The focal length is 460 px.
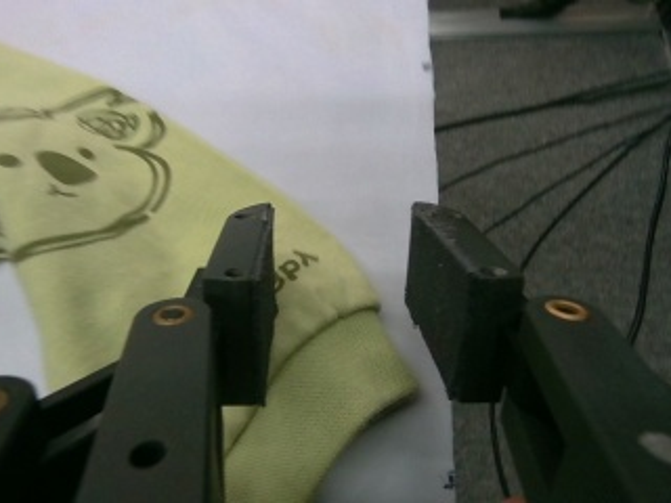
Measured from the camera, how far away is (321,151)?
141 mm

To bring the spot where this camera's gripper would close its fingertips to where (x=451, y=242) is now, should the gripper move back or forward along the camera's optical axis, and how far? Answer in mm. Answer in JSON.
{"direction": "back", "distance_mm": 28}

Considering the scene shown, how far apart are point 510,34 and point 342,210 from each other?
116.4cm

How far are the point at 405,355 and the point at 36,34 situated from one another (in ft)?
0.63

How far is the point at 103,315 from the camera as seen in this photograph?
0.349 ft

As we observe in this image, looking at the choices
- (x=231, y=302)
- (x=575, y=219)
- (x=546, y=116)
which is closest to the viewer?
(x=231, y=302)

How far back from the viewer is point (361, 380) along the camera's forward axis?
0.11 m

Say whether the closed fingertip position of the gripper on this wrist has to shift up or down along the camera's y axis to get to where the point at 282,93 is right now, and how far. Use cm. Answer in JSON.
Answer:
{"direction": "up", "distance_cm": 6.0}

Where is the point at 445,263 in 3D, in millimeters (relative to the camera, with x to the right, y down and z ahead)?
(20, 2, 84)

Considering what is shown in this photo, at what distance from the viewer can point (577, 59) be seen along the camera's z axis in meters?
1.05

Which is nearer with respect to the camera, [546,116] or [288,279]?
[288,279]

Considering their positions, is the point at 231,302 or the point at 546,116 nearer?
the point at 231,302

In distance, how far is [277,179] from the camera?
138 mm

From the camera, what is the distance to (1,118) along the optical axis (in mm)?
150

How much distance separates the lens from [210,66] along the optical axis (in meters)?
0.16

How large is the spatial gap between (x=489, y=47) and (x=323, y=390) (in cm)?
116.2

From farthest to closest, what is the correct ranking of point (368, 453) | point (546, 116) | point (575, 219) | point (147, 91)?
point (546, 116)
point (575, 219)
point (147, 91)
point (368, 453)

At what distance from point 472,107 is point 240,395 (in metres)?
1.05

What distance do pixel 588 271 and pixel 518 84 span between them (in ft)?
1.49

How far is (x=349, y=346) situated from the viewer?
0.10 meters

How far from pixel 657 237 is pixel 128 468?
100.9 cm

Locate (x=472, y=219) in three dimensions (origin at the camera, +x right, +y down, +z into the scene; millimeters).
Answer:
(264, -63, 896)

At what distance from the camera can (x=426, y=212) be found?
9.9 cm

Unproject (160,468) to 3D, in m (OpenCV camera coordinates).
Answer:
(-0.018, 0.022, 0.045)

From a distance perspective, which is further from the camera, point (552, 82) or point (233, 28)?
point (552, 82)

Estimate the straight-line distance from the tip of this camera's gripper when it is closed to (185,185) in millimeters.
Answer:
56

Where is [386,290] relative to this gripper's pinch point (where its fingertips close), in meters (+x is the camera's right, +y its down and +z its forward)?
(0.011, 0.004, 0.006)
